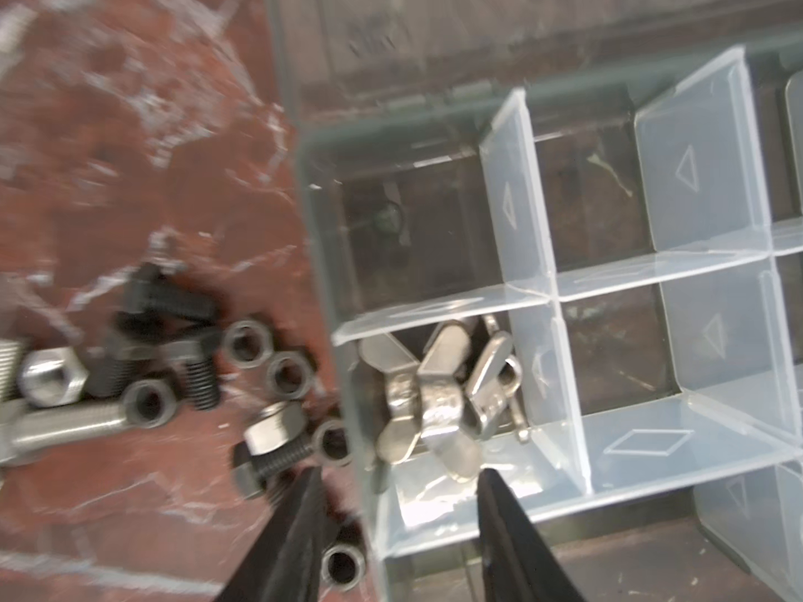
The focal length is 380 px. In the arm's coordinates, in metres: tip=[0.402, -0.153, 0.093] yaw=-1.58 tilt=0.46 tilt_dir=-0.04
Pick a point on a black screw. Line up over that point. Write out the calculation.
Black screw: pixel (149, 294)
Where the gripper would land: (399, 404)
Offset right in the picture: about -0.104 m
Offset up in the picture: about 0.044 m
Picture right, in the arm's axes = (cos(yaw), sin(yaw)) = (cos(-1.58), sin(-1.58)) = (-0.009, -1.000)
Picture up, in the arm's axes = (-sin(yaw), cos(yaw)) = (1.000, -0.009)
Move = offset right * picture right + offset up * picture up = -0.104 * (-0.009, -1.000) + 0.044 * (1.000, -0.009) = (0.045, 0.104) m
Goal = tip + move = (0.402, -0.153) + (0.045, 0.104) = (0.447, -0.049) m
Distance to move = sqrt(0.045^2 + 0.104^2) = 0.113 m
Lined up before the move (within 0.02 m)? 0.113 >= 0.02, so no
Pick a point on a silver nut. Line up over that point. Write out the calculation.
Silver nut: pixel (53, 375)
Where the gripper would land: (399, 404)
Offset right in the picture: about -0.153 m
Offset up in the picture: about 0.011 m
Picture right, in the arm's axes = (cos(yaw), sin(yaw)) = (cos(-1.58), sin(-1.58)) = (-0.009, -1.000)
Picture up, in the arm's axes = (-sin(yaw), cos(yaw)) = (1.000, -0.009)
Move = offset right * picture right + offset up * picture up = -0.153 * (-0.009, -1.000) + 0.011 * (1.000, -0.009) = (0.012, 0.153) m
Goal = tip + move = (0.402, -0.153) + (0.012, 0.153) = (0.414, 0.000) m
Distance to move = sqrt(0.012^2 + 0.153^2) = 0.153 m
Lined up before the move (within 0.02 m)? 0.153 >= 0.02, so no
